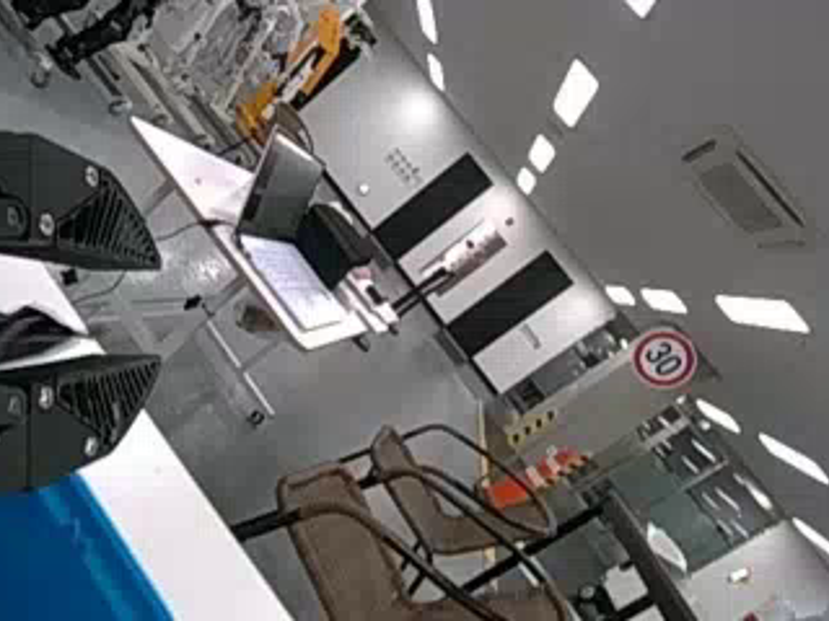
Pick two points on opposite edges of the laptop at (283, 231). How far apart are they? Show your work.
Real span ≈ 36.6 cm
Edge pixels: (269, 139), (298, 323)
Apparent span = √((298 - 269)² + (323 - 139)²) = 186 px
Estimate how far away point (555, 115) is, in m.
5.535
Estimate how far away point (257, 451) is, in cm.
217.7
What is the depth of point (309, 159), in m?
1.320
